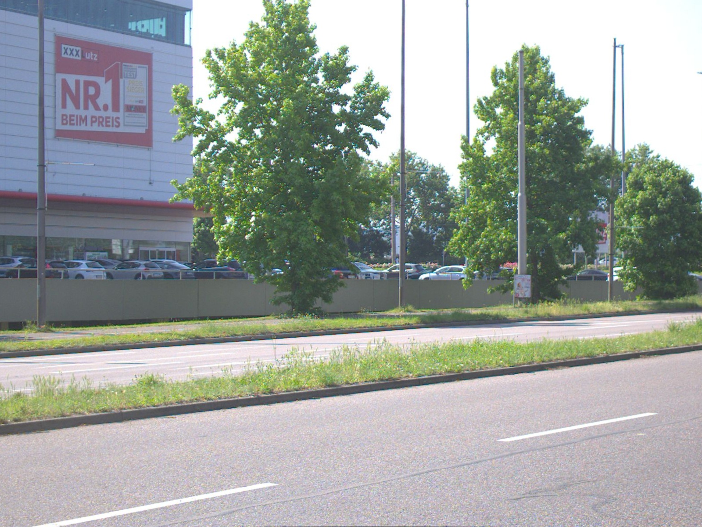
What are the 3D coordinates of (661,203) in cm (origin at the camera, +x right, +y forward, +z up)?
(1452, 7026, 280)

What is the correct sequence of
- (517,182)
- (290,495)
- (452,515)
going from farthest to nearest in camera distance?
(517,182), (290,495), (452,515)

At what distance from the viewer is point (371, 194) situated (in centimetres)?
4632

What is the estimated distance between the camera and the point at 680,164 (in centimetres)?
7126

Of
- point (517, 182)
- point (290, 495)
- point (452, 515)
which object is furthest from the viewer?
point (517, 182)

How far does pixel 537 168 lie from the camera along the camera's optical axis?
187 feet

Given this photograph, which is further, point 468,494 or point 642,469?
point 642,469

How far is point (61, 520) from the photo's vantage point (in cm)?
915

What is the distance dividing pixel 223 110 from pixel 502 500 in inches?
1535

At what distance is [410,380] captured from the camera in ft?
58.5

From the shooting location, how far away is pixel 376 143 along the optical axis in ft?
158

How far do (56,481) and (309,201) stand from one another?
35912mm

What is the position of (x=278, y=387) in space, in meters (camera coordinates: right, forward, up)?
(-0.77, 16.03, -1.31)

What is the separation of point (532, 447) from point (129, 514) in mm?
4445

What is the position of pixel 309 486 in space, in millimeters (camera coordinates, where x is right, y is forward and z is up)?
(-280, 10314, -1518)

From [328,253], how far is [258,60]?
6376 mm

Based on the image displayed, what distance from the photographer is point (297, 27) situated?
48265 mm

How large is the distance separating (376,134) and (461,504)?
38.9m

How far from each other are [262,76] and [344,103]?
2.72 m

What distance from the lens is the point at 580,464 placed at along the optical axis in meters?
11.6

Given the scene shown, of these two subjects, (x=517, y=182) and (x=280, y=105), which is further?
(x=517, y=182)

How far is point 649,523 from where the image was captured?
909 cm

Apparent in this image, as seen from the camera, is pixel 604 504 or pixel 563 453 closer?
pixel 604 504
